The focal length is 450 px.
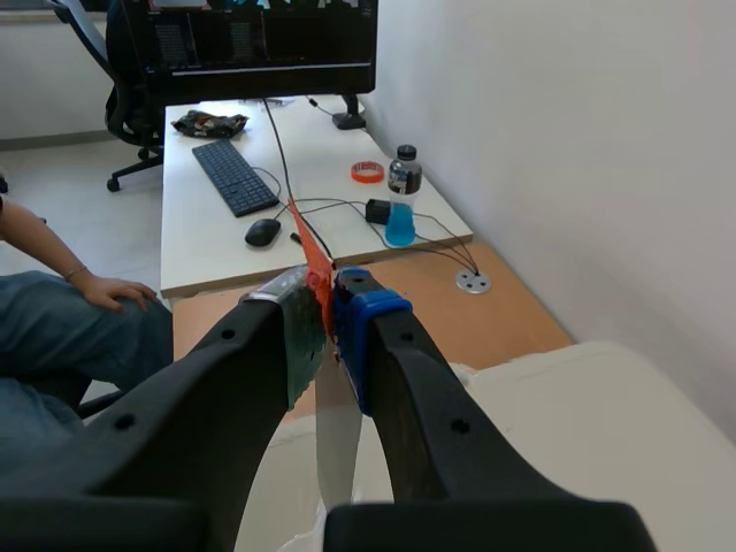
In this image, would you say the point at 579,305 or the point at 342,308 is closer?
the point at 342,308

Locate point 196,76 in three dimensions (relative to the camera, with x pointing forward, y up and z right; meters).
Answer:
(1.130, 0.500, -0.453)

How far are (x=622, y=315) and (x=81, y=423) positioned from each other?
107.9cm

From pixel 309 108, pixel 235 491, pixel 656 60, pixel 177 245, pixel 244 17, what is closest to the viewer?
pixel 235 491

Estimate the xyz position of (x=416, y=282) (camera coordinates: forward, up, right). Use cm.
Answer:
(93.0, -1.7, 8.6)

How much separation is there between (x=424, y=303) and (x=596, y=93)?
458 mm

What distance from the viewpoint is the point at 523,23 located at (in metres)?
0.788

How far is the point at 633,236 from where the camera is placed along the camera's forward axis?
0.664 metres

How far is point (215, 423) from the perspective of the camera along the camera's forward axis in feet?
0.255

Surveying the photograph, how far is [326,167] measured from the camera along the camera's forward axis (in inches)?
49.74

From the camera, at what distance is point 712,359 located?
1.914 ft

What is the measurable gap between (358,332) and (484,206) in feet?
3.181

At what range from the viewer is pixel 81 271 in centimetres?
105.9

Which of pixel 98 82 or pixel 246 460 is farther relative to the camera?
pixel 98 82

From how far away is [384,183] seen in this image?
47.39 inches

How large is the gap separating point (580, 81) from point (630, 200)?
8.12 inches

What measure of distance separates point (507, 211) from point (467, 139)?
0.208m

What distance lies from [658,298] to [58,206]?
2637mm

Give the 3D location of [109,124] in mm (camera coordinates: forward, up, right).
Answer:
(2181, 732, -1300)

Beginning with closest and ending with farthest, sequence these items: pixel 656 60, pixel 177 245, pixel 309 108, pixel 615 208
pixel 656 60 < pixel 615 208 < pixel 177 245 < pixel 309 108

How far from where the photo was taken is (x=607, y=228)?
2.314ft

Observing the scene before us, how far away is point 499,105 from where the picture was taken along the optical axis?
89.7cm

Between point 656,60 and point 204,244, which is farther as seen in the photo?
point 204,244
